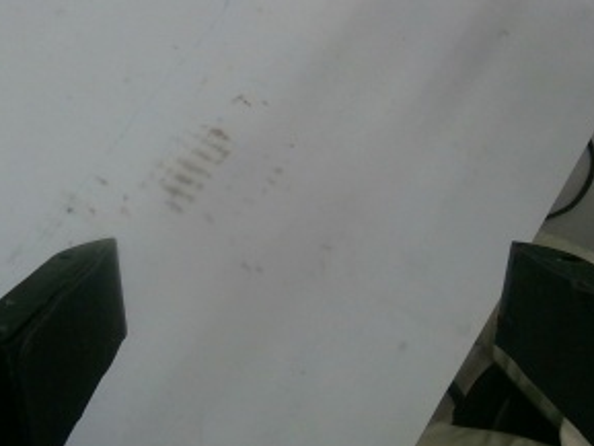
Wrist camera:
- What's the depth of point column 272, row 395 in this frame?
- 11.7 in
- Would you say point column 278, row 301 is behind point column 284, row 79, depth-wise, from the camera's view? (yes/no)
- no
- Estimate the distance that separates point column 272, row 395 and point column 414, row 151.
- 8.4 in
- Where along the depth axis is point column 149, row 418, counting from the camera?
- 11.2 in
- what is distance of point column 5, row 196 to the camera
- 12.5 in
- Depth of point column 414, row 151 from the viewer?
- 14.1 in
